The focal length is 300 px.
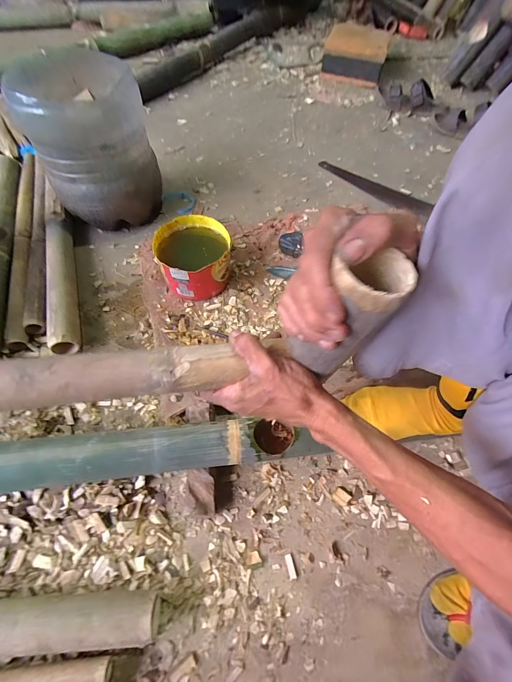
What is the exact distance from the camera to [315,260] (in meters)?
0.183

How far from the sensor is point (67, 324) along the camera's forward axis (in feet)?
1.779

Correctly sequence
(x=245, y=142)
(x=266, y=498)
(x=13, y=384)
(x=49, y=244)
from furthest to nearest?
1. (x=245, y=142)
2. (x=49, y=244)
3. (x=266, y=498)
4. (x=13, y=384)

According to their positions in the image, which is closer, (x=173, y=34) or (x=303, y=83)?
(x=303, y=83)

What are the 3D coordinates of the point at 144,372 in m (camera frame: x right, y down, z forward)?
(-0.095, 0.027, 0.255)

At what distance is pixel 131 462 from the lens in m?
0.403

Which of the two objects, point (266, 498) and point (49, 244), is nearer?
point (266, 498)

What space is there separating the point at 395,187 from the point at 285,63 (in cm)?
70.9

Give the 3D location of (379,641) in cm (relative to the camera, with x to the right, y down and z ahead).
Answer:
(16.2, 39.4, 39.1)

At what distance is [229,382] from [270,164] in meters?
0.821

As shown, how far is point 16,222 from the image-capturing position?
682 mm

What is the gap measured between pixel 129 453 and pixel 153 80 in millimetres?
1236

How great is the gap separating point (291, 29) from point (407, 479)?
62.86 inches

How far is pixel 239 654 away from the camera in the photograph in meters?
0.377

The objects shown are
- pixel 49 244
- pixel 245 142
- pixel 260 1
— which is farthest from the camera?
pixel 260 1

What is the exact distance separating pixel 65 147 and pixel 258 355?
60.8 centimetres

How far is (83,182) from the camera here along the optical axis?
611mm

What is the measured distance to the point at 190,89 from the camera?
3.504 ft

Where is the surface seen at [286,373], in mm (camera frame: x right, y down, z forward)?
(26, 28, 252)

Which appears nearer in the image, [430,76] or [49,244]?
[49,244]

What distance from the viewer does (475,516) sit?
20.9cm

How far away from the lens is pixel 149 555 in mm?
417

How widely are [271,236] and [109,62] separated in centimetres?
48.5
